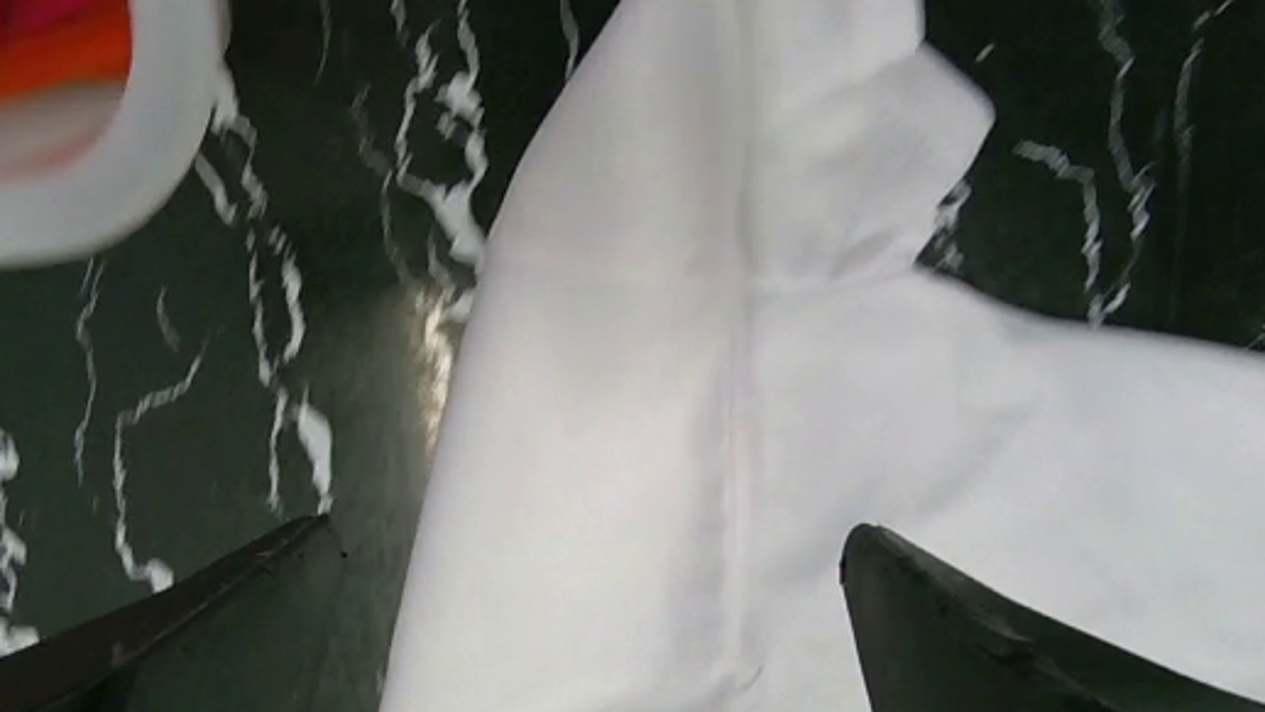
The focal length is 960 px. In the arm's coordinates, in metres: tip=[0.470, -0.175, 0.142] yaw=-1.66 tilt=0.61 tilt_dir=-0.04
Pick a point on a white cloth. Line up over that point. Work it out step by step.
White cloth: pixel (713, 375)
Going straight down, the gripper lands at: (611, 377)
Error right in the picture ≈ 0.027 m
Error up in the picture ≈ 0.000 m
Picture right, in the arm's axes = (cos(yaw), sin(yaw)) = (cos(-1.66), sin(-1.66)) = (-0.089, -0.996)
Picture up, in the arm's axes = (-sin(yaw), cos(yaw)) = (0.996, -0.089)
Move = error right × picture right + error up × picture up = 0.027 × (-0.089, -0.996) + 0.000 × (0.996, -0.089) = (-0.002, -0.027) m
Target = tip + move = (0.470, -0.175) + (-0.002, -0.027) = (0.468, -0.202) m
Length of the move = √((-0.002)² + (-0.027)²) = 0.027 m
Lined up already (within 0.02 m)? 0.027 ≥ 0.02, so no
